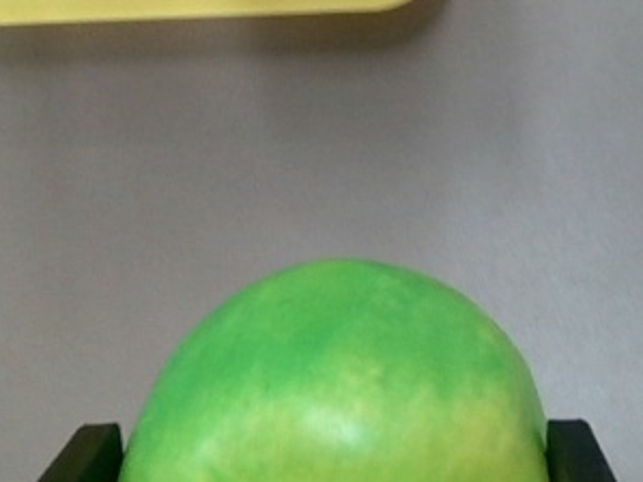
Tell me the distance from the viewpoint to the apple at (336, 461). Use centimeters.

The range from the camera to the apple at (336, 461) is 12.3 centimeters.

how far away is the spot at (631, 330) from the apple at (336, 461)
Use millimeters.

In the real scene, the apple at (336, 461) and the spot at (631, 330) are separated by 290 millimeters, point to point.

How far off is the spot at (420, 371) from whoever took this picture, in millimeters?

The spot at (420, 371) appears at a camera distance of 129 millimeters.

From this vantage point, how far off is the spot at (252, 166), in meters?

The distance between the lens and the spot at (252, 166) is 0.399 meters.

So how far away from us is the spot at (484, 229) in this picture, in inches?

The z-distance from the camera to the spot at (484, 229) is 15.1 inches.

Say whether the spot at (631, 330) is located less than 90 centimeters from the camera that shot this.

Yes.

